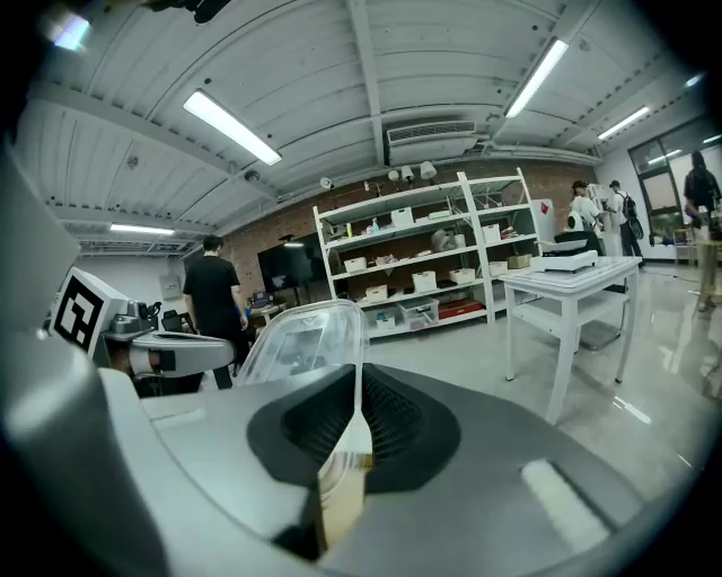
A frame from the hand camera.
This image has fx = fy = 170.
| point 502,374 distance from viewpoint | 3.3 feet |
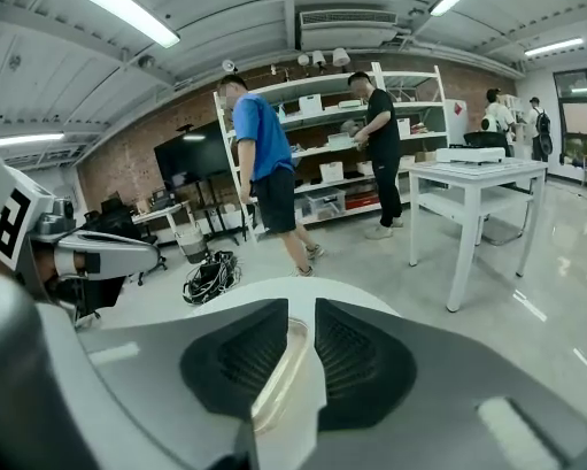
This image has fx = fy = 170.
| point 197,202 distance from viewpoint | 9.2 feet |
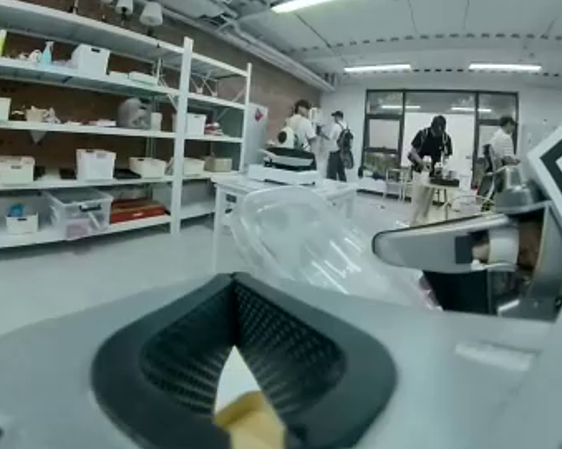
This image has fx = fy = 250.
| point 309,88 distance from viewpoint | 17.6 feet |
